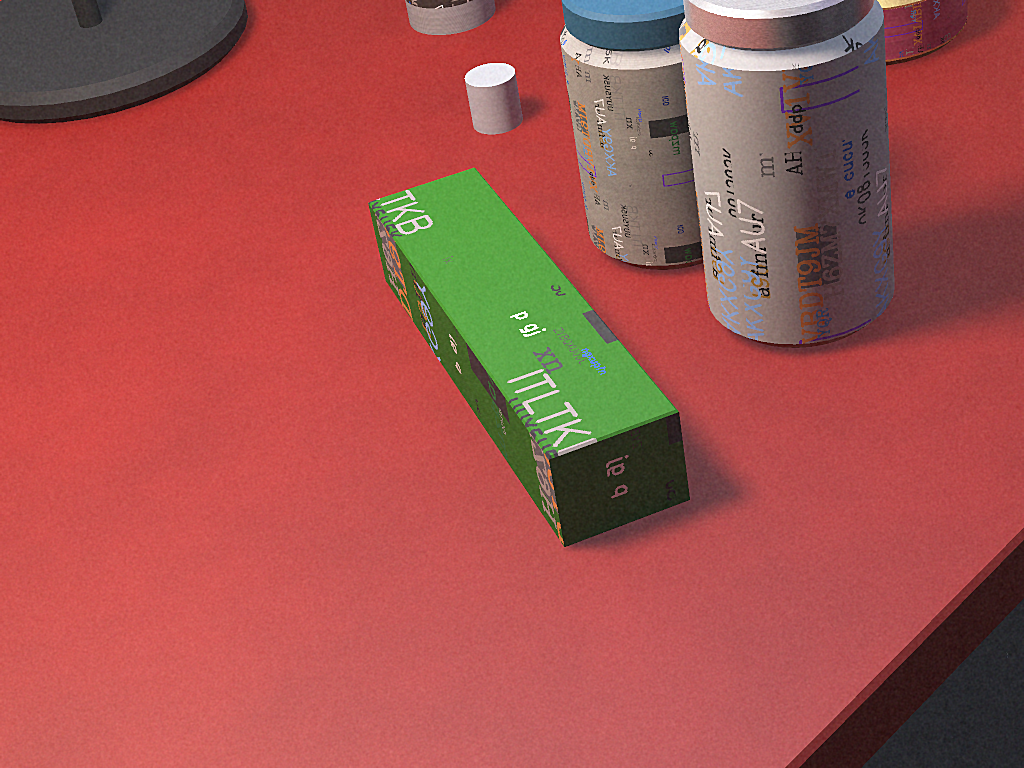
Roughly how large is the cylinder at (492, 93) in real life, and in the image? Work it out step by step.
Actual size ≈ 3.3 cm
Edge pixels: (488, 64), (499, 133)
Size in pixels = √((499 − 488)² + (133 − 64)²) = 70 px
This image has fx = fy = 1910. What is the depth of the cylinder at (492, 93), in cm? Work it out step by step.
Distance from the camera = focal length × actual size ÷ size in pixels = 1910 × 3.3 ÷ 70 = 90.0 cm
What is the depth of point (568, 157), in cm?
85.9
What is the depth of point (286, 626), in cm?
63.3
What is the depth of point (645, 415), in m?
0.631
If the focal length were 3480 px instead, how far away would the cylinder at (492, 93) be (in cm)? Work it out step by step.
Distance from the camera = focal length × actual size ÷ size in pixels = 3480 × 3.3 ÷ 70 = 164.1 cm
